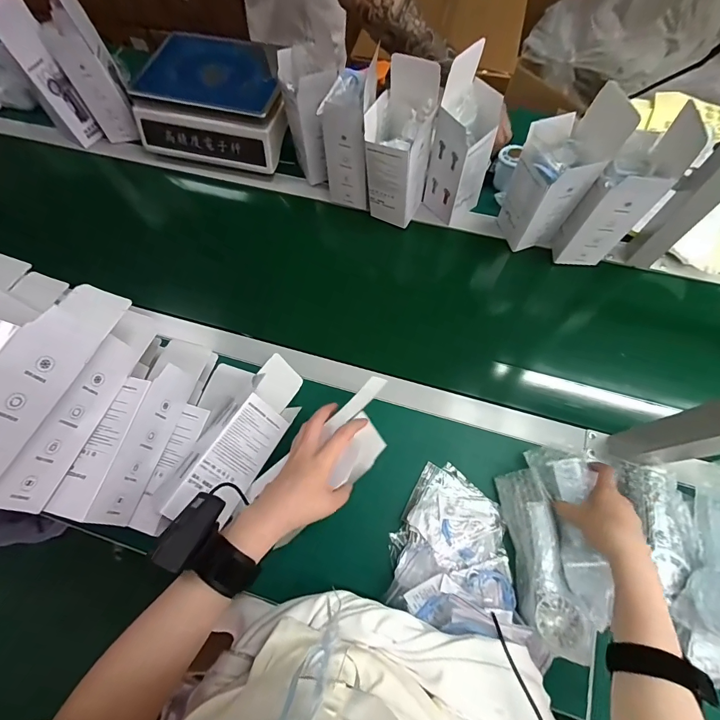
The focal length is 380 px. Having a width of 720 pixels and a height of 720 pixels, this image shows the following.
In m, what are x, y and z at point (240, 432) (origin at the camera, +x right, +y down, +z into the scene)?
(-0.144, 0.088, 0.459)

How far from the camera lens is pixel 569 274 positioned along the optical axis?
67.3 cm

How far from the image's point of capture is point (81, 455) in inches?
16.68

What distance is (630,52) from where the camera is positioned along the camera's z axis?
49.27 inches

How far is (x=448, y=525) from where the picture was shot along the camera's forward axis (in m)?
0.494

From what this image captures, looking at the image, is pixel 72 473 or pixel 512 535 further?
pixel 512 535

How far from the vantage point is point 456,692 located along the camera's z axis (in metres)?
0.356

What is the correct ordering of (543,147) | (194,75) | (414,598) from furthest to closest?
(194,75), (543,147), (414,598)

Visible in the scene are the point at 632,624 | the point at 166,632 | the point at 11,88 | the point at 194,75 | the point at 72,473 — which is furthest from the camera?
the point at 11,88

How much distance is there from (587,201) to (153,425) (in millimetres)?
671

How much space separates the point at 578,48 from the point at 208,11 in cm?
122.7

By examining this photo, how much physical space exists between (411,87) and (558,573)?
644 mm

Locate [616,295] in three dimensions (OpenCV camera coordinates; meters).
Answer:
(0.484, -0.122, 0.723)

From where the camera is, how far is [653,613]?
34.8 cm

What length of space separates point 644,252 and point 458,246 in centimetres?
31.5

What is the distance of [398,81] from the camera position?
0.526m

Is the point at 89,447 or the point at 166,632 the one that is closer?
the point at 166,632

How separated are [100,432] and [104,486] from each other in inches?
2.49

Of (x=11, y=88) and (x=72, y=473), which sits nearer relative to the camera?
(x=72, y=473)

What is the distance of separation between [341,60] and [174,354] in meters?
0.789

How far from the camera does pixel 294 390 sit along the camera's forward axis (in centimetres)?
58.8

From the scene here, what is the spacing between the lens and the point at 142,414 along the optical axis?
45.2cm

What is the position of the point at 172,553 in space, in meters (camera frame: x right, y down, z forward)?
(-0.160, 0.165, 0.325)
